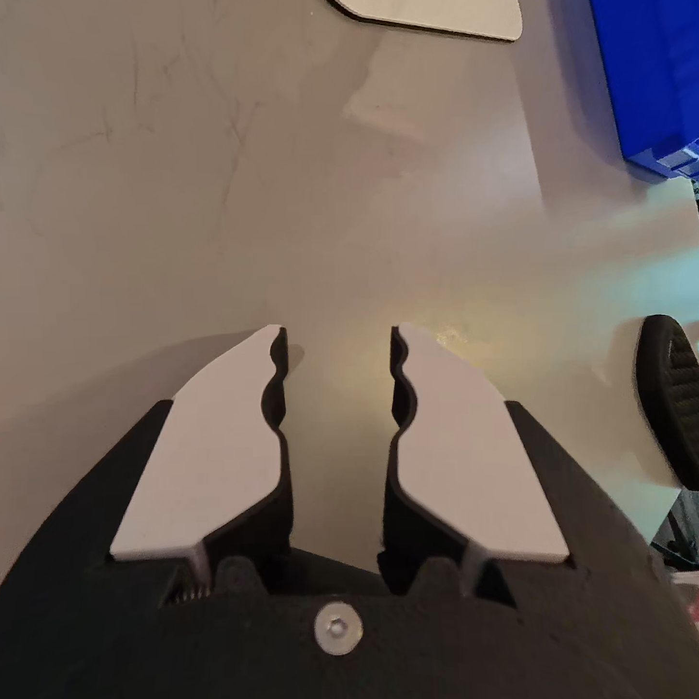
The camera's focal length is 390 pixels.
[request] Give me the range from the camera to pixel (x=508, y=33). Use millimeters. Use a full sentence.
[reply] The z-distance from the camera to pixel (x=508, y=33) is 441 millimeters.
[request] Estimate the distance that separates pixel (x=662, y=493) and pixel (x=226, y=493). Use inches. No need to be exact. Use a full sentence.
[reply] Between pixel (x=662, y=493) and pixel (x=226, y=493), the distance is 26 inches.
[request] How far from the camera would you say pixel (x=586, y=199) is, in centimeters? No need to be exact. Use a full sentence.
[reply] Seen from the camera, pixel (x=586, y=199) lies at a depth of 52 centimeters.
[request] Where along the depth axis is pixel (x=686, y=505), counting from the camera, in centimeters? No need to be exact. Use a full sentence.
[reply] Pixel (x=686, y=505) sits 287 centimeters from the camera.
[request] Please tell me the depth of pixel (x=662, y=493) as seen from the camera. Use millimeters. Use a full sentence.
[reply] Pixel (x=662, y=493) sits 527 millimeters from the camera.
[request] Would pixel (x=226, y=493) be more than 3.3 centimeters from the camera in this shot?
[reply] Yes.
